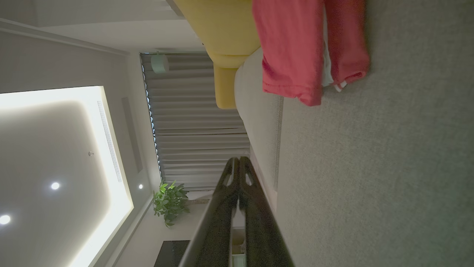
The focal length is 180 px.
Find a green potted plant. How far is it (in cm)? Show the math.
Location: (170, 198)
Edge pixels: (154, 214), (184, 190)
Apparent size = sqrt((184 - 154)^2 + (214 - 190)^2) = 38 px
Actual size: about 69.5 cm
Depth = focal length * actual size / apparent size = 180 * 69.5 / 38 = 329.2 cm
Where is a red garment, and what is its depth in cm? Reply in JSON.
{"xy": [289, 19], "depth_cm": 18.4}
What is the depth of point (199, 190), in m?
4.20
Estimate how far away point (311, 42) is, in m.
0.15
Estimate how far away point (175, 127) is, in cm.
366.6
